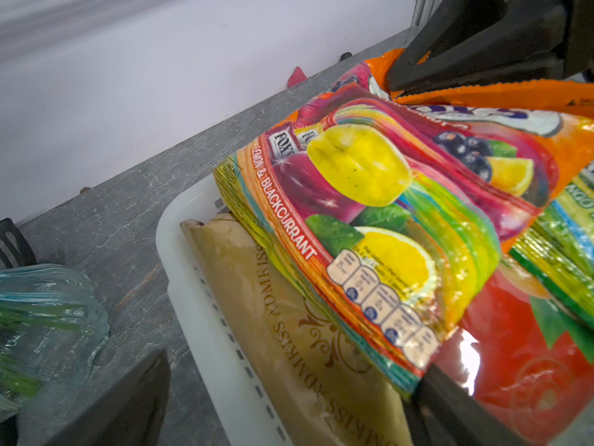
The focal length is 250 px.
Looking at this wrist-camera photo, should the end effector go up or down to be pointed right at the orange lemon-and-blackcurrant bag located at [365, 217]? up
Estimate how far the orange lemon-and-blackcurrant bag located at [365, 217] sits to the left or right of the gripper tips. Measure in inches. right by 1.3
Q: how far are the fingertips from the gold bag located at [286, 328]? Measure in inches. 1.0
how far ahead along the gripper direction is the orange lemon-and-blackcurrant bag located at [365, 217]
Measure in inches. 0.9
